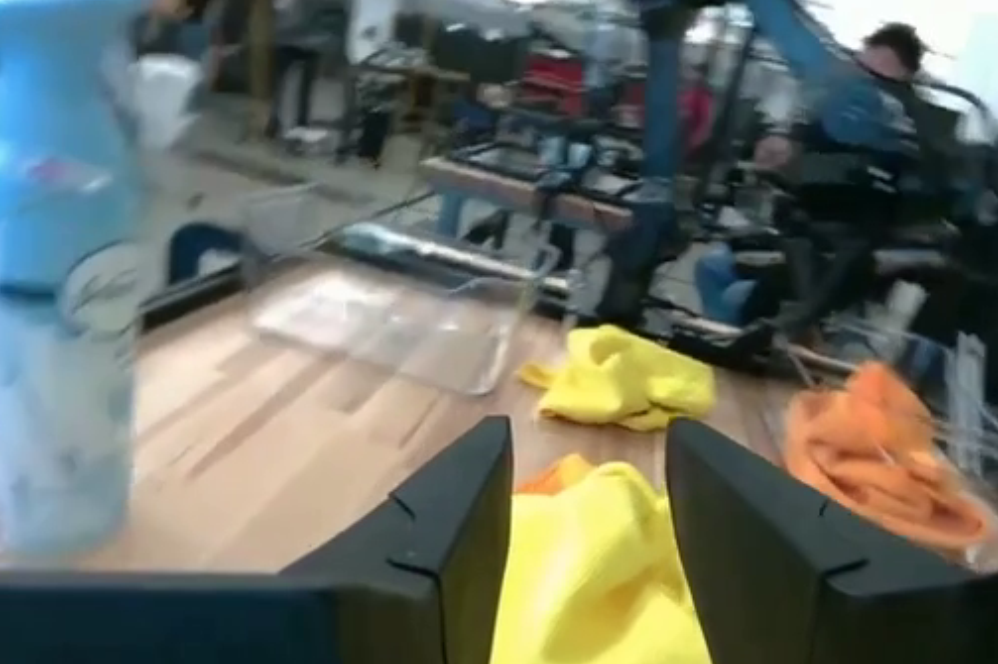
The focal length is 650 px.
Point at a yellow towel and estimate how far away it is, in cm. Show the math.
Location: (627, 383)
Endpoints: (527, 364), (712, 390)
Size in the image = sqrt((712 - 527)^2 + (390 - 364)^2) = 187 px
Physical size: about 17.0 cm
Distance = focal length * physical size / size in the image = 650 * 17.0 / 187 = 59.1 cm
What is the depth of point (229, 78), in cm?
434.2
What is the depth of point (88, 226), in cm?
24.2
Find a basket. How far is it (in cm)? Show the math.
Location: (377, 294)
Endpoints: (246, 243), (520, 323)
Size in the image = sqrt((520 - 246)^2 + (323 - 243)^2) = 285 px
Physical size: about 29.6 cm
Distance = focal length * physical size / size in the image = 650 * 29.6 / 285 = 67.5 cm
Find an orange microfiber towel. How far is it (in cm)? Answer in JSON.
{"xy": [862, 452], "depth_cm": 49.3}
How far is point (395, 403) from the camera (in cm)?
49.6
